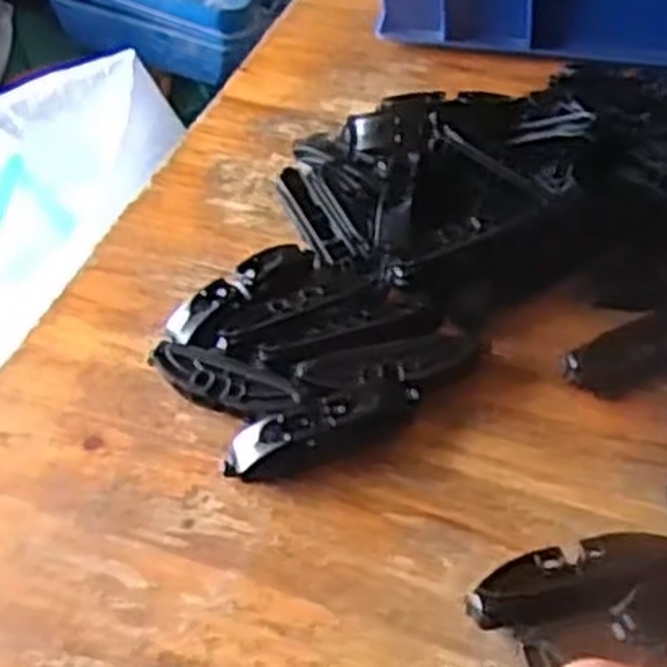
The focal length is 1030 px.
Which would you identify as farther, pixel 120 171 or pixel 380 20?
pixel 120 171

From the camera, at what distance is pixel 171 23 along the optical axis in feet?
4.170

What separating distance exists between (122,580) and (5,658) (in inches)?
1.91

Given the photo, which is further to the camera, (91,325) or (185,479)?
(91,325)

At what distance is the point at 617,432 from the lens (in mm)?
413

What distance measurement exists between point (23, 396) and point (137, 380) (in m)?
0.051

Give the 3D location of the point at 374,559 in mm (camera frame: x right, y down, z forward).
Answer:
(15, 85, 389)

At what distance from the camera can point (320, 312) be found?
457mm

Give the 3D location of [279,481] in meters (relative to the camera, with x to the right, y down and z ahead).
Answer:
(-0.021, 0.058, 0.411)

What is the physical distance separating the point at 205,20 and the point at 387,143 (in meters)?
0.819

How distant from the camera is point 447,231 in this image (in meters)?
0.452

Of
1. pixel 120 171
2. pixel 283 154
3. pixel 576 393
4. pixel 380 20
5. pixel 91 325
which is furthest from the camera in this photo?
pixel 120 171

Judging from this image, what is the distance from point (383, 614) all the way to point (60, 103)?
47.0 centimetres

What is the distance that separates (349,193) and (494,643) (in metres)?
0.230

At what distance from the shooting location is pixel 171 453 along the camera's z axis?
43.3 centimetres

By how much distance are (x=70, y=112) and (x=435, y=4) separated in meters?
0.279

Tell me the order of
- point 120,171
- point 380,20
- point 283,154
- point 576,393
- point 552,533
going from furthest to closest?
point 120,171
point 380,20
point 283,154
point 576,393
point 552,533

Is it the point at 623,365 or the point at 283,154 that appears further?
the point at 283,154

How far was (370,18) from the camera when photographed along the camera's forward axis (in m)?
0.628

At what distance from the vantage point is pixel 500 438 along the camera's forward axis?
0.414m

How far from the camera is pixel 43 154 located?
725mm

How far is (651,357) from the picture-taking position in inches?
16.57

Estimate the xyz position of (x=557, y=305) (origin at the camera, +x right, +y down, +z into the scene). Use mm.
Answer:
(99, -12, 453)
